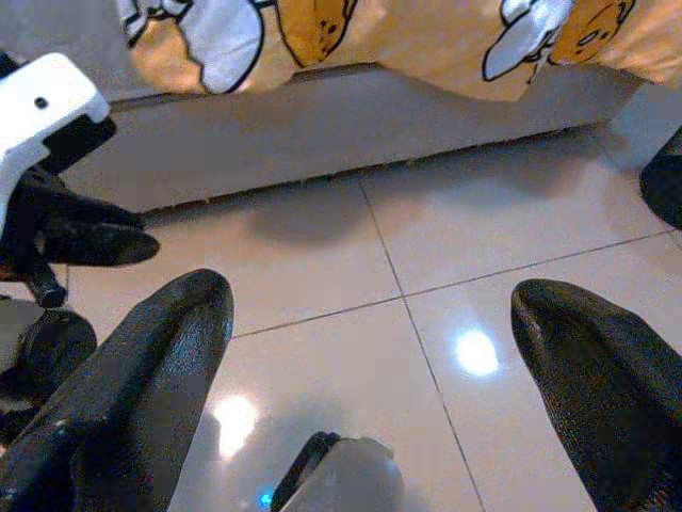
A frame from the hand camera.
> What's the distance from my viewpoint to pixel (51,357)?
about 14.0 inches
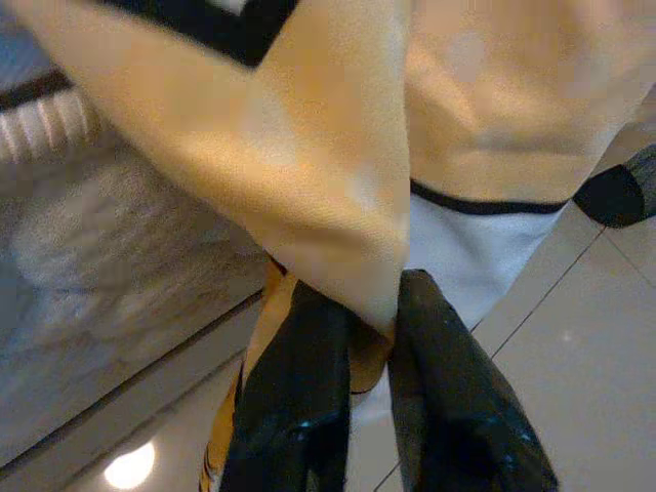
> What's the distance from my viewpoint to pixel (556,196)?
about 4.7 inches
